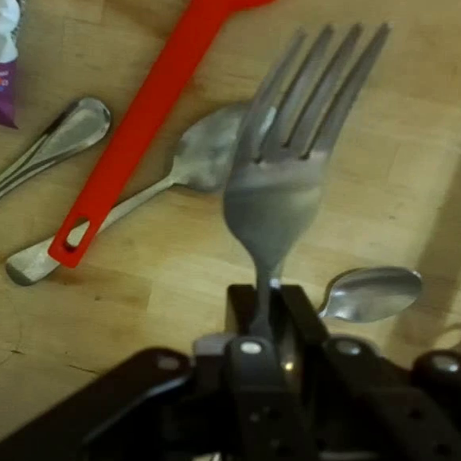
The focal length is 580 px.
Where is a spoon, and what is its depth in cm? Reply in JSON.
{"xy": [373, 292], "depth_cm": 33.9}
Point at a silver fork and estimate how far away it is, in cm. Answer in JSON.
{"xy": [281, 157], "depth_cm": 14.9}
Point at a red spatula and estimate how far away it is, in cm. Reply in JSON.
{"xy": [161, 91], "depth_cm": 31.0}
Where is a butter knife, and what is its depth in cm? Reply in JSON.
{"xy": [79, 126], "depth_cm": 33.2}
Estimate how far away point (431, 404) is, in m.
0.10
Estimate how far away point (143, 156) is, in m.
0.34
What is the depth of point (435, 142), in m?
0.31
